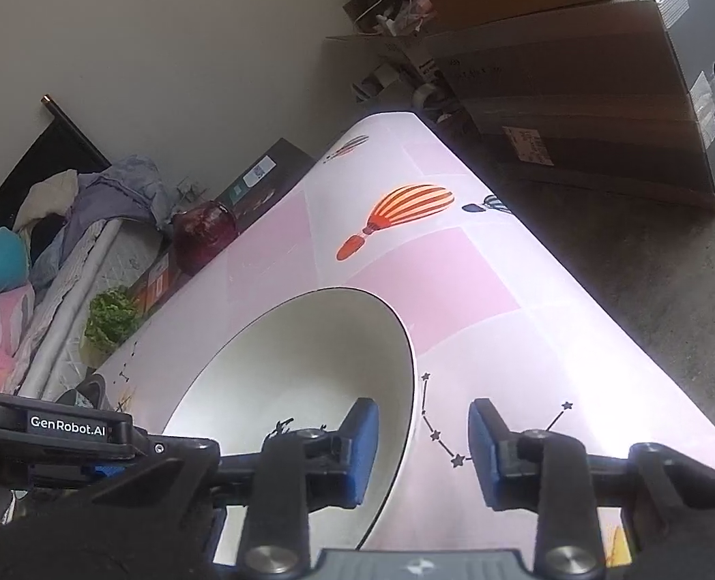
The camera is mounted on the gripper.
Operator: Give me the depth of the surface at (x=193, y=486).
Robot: 7.7 cm
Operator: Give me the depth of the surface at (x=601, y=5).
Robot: 58.1 cm
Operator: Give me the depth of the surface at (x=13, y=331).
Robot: 108.9 cm
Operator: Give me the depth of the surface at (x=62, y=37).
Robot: 151.0 cm
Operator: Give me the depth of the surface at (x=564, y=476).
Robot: 7.6 cm
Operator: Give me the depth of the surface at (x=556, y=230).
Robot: 96.8 cm
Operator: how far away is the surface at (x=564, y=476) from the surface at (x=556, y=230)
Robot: 97.5 cm
